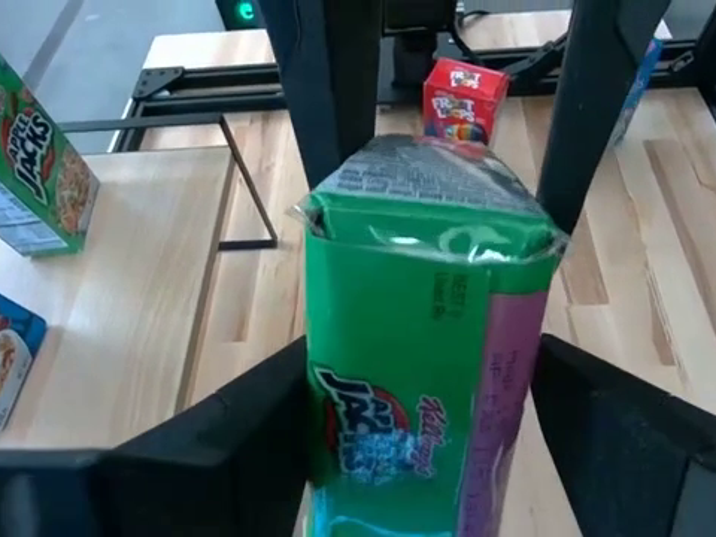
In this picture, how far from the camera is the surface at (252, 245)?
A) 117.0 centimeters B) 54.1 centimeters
B
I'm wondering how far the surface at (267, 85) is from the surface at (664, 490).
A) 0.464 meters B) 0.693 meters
B
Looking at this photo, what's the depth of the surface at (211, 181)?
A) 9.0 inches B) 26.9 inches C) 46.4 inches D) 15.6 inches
D
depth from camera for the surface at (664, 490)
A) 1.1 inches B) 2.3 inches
B
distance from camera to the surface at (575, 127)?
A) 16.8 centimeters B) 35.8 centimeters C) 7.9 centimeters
C
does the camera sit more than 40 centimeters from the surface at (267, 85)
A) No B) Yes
B
